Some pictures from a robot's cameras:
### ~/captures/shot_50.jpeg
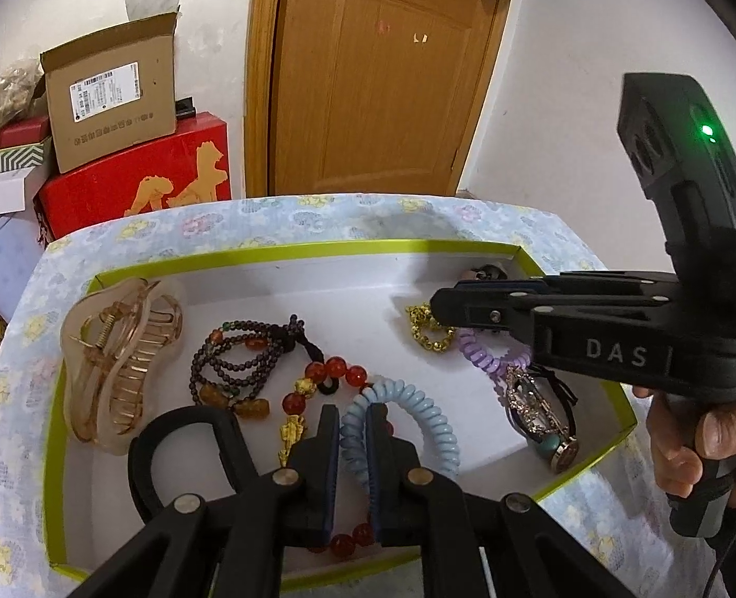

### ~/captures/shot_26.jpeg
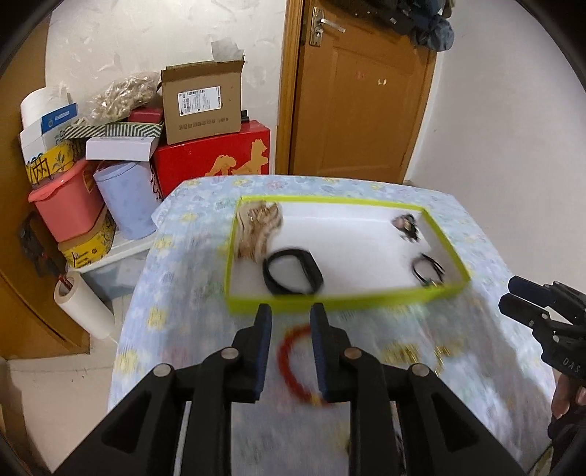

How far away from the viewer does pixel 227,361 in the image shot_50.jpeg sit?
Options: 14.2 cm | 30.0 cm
14.2 cm
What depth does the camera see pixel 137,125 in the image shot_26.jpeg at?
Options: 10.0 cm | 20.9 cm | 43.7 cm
43.7 cm
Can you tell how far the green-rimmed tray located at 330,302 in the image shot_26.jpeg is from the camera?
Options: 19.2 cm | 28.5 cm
19.2 cm
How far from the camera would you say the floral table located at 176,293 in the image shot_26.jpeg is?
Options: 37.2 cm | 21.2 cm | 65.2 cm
21.2 cm
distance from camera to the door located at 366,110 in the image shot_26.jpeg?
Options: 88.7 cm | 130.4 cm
88.7 cm
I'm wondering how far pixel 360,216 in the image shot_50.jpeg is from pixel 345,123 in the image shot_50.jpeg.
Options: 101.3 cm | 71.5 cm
71.5 cm
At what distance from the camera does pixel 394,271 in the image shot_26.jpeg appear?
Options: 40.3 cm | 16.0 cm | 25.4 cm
25.4 cm
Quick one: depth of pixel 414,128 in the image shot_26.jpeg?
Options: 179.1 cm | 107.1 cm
107.1 cm
